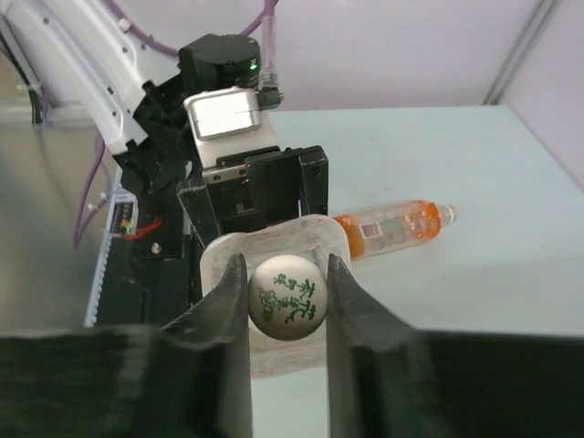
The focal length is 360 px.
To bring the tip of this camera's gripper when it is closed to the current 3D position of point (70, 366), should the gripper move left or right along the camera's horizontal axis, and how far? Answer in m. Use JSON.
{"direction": "left", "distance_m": 0.021}

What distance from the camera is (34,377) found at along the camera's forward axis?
0.03 meters

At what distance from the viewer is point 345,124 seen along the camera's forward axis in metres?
0.76

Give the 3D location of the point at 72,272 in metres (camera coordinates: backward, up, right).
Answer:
(-0.502, -0.073, -0.318)

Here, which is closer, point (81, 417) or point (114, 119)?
point (81, 417)

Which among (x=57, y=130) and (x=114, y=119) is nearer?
(x=114, y=119)

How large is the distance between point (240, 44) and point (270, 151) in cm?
10.6

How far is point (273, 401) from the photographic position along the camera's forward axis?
419mm

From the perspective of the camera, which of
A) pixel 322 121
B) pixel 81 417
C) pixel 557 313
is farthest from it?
pixel 322 121

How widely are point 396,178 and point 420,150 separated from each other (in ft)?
0.35

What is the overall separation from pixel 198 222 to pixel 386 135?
0.58m

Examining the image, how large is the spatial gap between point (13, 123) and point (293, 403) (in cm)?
74.0

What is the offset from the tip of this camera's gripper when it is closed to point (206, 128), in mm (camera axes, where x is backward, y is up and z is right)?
(-80, 77, -56)

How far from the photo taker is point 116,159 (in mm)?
470

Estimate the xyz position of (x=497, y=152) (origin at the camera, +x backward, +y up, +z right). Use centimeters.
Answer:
(-74.1, 14.3, 42.2)

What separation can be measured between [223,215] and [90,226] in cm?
38.1

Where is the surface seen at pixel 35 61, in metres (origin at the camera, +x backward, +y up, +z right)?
(-0.649, 0.294, -0.480)

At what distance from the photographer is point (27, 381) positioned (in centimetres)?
3.2

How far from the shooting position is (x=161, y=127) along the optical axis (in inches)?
14.13

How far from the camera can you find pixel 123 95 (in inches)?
14.18

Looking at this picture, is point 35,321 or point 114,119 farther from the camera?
point 35,321

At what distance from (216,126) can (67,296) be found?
0.40 metres

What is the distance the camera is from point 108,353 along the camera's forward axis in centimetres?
4.0

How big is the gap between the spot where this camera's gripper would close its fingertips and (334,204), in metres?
0.48

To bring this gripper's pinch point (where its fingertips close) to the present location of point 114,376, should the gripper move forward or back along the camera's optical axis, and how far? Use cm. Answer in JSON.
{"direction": "back", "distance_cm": 11.1}

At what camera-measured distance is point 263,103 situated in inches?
9.41

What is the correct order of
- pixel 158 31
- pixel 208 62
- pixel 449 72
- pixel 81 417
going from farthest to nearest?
pixel 449 72, pixel 158 31, pixel 208 62, pixel 81 417
